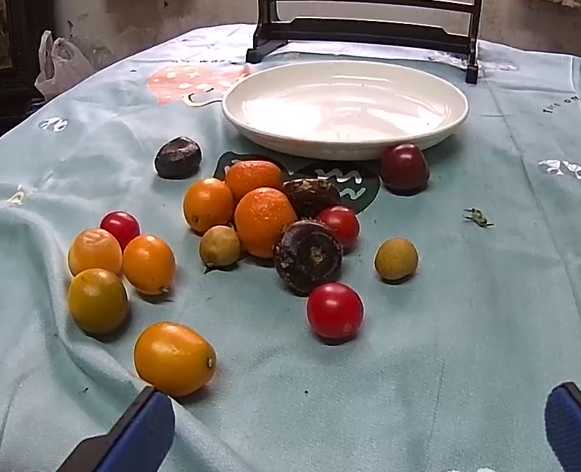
How far back from the lens is the spot at (231, 238)? (in inches) Roughly is fine. -> 11 inches
Depth order question: does the spot at (311, 27) come after the spot at (422, 332) going away from the camera? -> yes
Pick the farther one: the spot at (36, 178) or the spot at (341, 185). -> the spot at (36, 178)
Length of the straight line joining the spot at (36, 178) and the spot at (311, 27)? (in inches) Roughly is fine. -> 19 inches
How far does the spot at (231, 238) sit from the spot at (272, 309)? (in inches) Roughly is fine. -> 2 inches
Could you estimate how far the spot at (426, 335) is from the camera? (in inches) Roughly is fine. -> 9 inches
Any idea how far the spot at (341, 185) is from the spot at (422, 332)? (in inches) Roughly is fine. -> 7 inches
